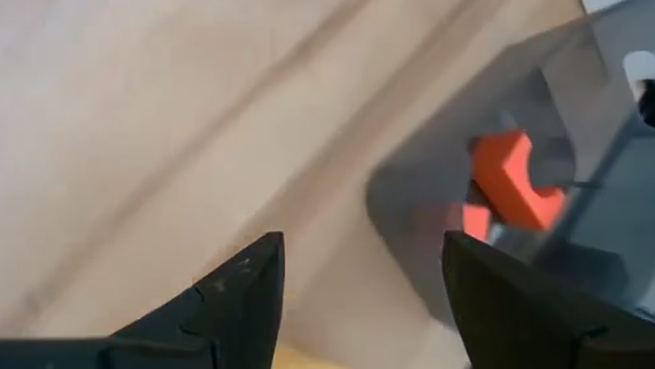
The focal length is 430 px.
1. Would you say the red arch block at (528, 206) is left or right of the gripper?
The answer is right.
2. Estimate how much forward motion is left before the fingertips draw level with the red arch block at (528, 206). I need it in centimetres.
About 13.4 centimeters along the axis.
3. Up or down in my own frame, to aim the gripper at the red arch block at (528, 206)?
Move down.
